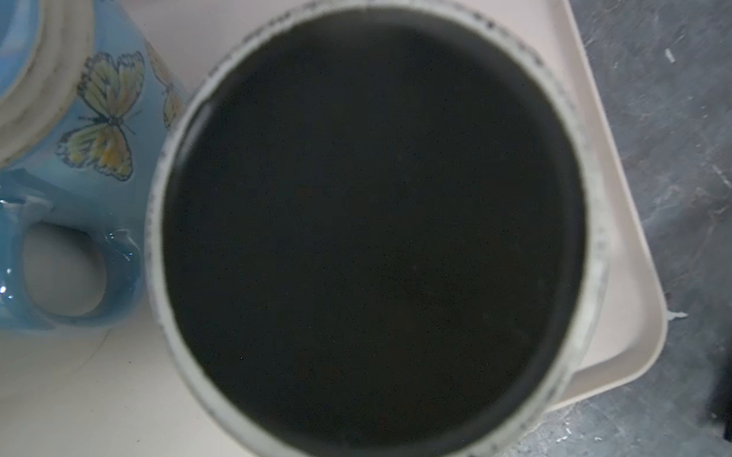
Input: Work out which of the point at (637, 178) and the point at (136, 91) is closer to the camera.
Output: point at (136, 91)
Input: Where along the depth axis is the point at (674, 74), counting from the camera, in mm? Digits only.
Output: 251
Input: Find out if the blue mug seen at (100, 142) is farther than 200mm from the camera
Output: no
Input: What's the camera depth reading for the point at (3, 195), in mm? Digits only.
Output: 119
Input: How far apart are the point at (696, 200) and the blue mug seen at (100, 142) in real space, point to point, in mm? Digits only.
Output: 309
